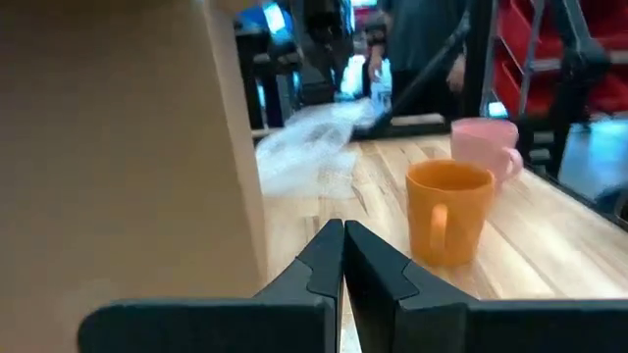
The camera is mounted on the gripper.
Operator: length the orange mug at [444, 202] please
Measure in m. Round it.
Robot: Roughly 0.12 m at its longest.
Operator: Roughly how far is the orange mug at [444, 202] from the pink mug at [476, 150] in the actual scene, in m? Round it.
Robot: Estimated: 0.19 m.
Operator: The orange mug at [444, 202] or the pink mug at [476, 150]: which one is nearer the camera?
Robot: Going with the orange mug.
